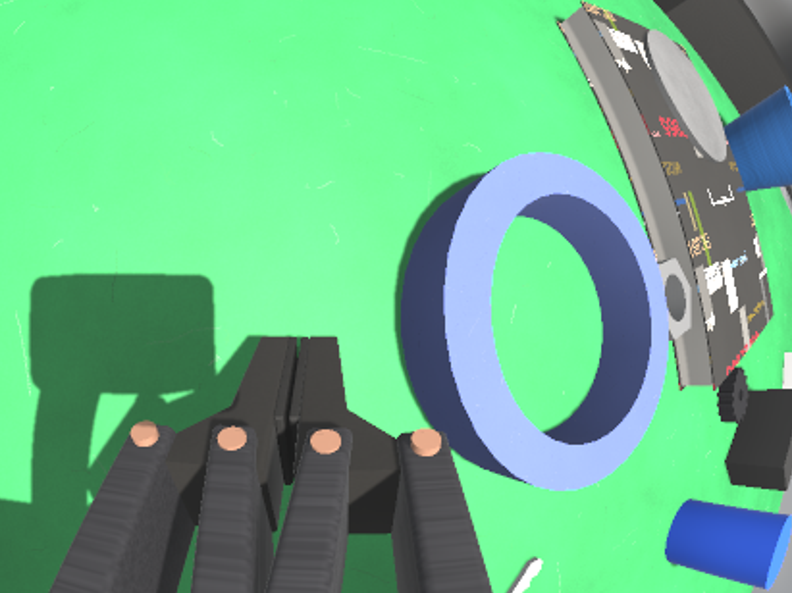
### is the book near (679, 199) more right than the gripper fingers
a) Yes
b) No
a

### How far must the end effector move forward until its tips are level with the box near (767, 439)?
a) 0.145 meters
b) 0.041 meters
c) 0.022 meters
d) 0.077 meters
c

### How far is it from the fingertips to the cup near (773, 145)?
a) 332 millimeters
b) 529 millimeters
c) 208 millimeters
a

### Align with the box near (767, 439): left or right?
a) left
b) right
b

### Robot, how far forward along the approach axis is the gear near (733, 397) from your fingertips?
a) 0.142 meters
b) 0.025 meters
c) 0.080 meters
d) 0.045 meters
d

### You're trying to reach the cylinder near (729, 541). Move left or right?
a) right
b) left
a

